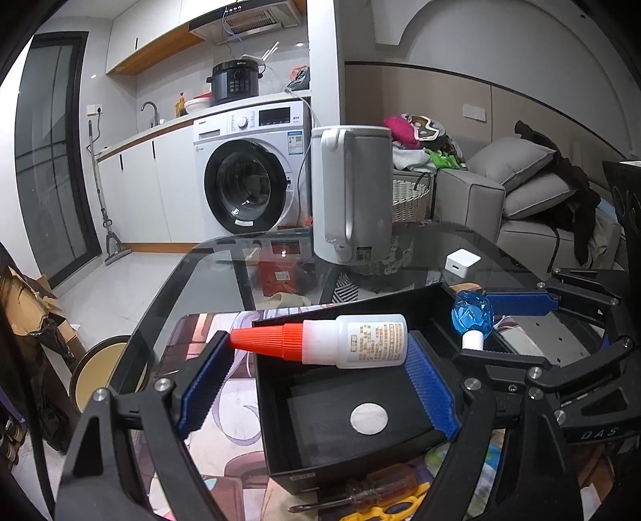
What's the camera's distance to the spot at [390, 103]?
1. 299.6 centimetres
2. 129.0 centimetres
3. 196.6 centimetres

2. 129.0 centimetres

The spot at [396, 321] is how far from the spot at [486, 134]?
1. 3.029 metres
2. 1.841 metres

2. 1.841 metres

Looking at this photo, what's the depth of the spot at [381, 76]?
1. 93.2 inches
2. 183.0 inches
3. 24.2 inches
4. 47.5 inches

4. 47.5 inches

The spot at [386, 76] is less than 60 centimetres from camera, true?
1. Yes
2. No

2. No

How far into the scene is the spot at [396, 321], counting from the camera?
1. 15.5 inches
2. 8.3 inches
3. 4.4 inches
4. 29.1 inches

3. 4.4 inches

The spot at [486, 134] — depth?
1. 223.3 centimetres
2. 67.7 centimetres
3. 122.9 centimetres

3. 122.9 centimetres

